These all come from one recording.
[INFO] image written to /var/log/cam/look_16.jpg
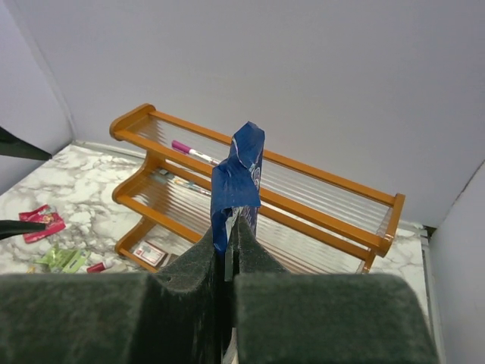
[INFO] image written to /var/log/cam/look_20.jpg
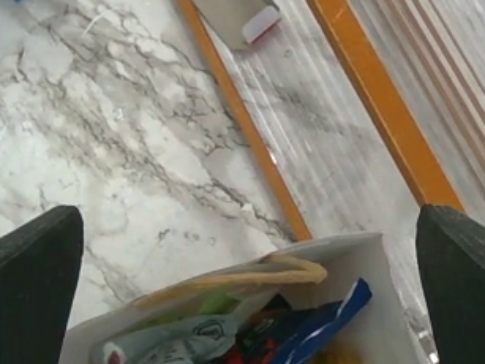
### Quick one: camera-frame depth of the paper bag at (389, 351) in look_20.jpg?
303 mm

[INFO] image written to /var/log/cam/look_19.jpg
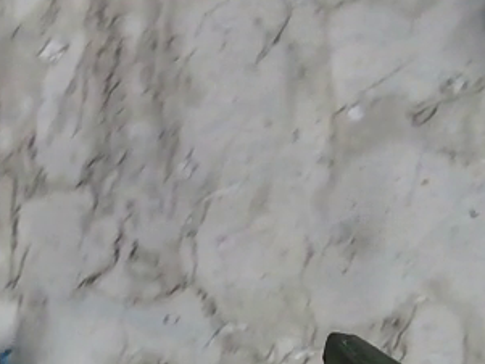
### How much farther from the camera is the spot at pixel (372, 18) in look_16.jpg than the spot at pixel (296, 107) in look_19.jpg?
270 mm

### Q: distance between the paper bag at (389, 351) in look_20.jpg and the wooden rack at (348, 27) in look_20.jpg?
175 mm

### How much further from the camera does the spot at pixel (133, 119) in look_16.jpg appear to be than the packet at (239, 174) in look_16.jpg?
421 mm

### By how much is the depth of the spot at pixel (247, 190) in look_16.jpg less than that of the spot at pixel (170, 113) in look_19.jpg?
123 mm

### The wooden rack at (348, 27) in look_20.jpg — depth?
345 mm

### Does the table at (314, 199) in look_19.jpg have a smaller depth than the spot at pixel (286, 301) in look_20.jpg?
yes

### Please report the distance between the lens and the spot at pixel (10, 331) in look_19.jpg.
239 mm

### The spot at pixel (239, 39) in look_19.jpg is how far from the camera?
260 mm

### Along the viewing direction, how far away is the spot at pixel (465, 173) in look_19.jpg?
276 mm

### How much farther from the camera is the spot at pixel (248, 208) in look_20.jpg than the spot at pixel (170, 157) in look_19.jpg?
222 mm

